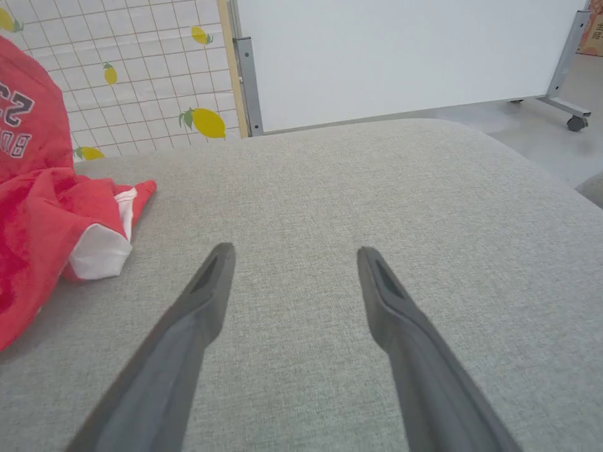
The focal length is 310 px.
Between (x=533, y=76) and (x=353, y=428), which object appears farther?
(x=533, y=76)

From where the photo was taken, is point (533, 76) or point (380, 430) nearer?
point (380, 430)

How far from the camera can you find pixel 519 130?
1.151 m

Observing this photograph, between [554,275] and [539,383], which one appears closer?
[539,383]

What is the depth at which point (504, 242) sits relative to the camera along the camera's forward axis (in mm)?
230

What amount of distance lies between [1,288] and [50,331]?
0.046 metres

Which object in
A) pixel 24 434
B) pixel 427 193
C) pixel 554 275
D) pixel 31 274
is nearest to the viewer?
pixel 24 434

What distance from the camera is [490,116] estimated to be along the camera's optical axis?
126.1cm

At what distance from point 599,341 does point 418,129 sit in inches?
11.71

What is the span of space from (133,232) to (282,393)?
0.573 ft

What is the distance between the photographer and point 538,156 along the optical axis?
1010 mm

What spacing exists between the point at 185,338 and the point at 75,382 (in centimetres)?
13.8

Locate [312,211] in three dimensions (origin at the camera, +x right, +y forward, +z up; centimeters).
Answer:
(0.9, 25.7, 1.2)

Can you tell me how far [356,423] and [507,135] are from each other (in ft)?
4.191

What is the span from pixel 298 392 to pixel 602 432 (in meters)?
0.137

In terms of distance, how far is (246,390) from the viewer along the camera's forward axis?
0.504 feet

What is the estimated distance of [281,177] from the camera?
0.303 meters

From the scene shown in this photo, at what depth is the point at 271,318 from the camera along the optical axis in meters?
0.182

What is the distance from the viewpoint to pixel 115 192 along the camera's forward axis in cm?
27.2

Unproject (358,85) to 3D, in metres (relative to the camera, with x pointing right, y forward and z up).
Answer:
(0.195, 1.054, 0.477)

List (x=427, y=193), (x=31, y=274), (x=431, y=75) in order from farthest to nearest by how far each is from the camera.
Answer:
(x=431, y=75)
(x=427, y=193)
(x=31, y=274)

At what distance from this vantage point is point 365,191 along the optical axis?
282 mm

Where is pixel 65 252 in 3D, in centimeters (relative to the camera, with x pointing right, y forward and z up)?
(-13.8, 17.2, -1.5)
